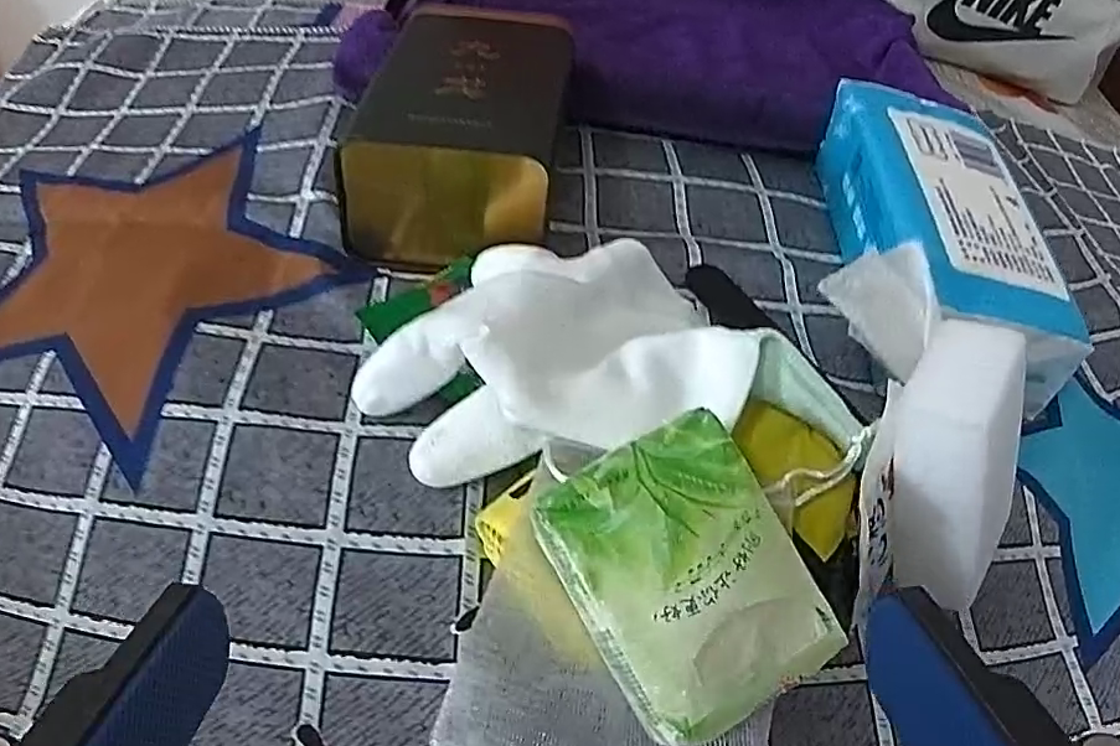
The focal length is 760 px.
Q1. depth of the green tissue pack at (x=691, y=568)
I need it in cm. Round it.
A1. It's roughly 18 centimeters from the lens.

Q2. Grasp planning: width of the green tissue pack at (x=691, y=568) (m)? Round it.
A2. I'd estimate 0.06 meters.

